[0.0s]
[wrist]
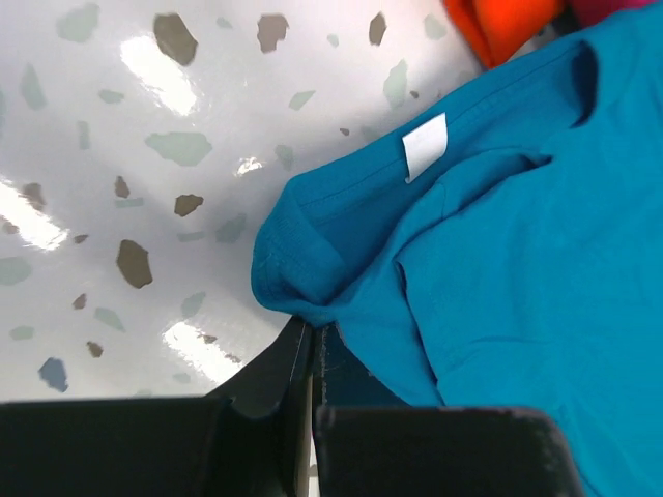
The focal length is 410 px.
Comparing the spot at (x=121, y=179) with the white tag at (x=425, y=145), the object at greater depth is the white tag at (x=425, y=145).
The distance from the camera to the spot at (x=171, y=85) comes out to 16.0 centimetres.
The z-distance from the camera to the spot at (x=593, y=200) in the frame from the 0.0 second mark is 25.8 centimetres.
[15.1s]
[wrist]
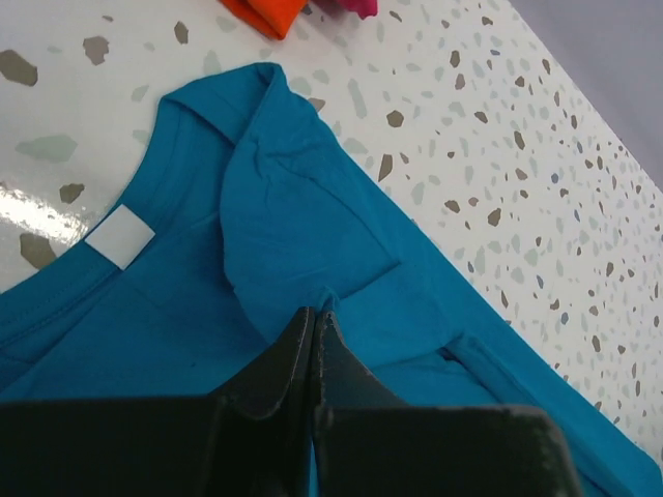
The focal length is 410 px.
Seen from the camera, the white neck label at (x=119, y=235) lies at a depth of 21.0 centimetres.
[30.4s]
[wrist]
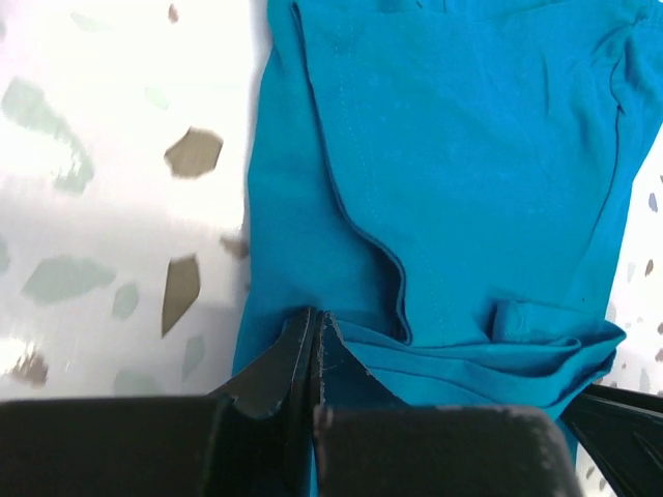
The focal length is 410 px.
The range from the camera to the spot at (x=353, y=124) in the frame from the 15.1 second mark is 30.7 centimetres.
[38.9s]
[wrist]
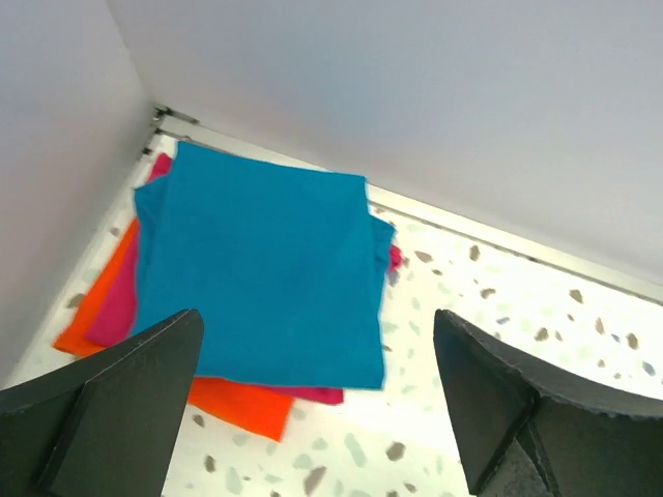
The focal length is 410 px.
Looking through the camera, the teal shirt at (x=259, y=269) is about 36.6 centimetres away.
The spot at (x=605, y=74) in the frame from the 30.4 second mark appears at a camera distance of 21.8 centimetres.
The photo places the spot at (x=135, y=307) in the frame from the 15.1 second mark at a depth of 20.7 centimetres.
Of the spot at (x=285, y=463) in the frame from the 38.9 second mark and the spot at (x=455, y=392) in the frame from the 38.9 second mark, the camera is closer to the spot at (x=455, y=392) in the frame from the 38.9 second mark.
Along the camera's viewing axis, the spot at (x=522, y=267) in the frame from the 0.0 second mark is 24.2 centimetres out.
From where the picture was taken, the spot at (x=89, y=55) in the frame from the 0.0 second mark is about 14.8 centimetres away.
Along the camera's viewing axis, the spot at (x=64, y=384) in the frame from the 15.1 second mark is 18.7 centimetres out.
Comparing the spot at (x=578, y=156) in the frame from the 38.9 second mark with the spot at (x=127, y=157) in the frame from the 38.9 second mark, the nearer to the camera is the spot at (x=578, y=156) in the frame from the 38.9 second mark.
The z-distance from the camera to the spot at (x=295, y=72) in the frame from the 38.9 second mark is 35.6 centimetres.
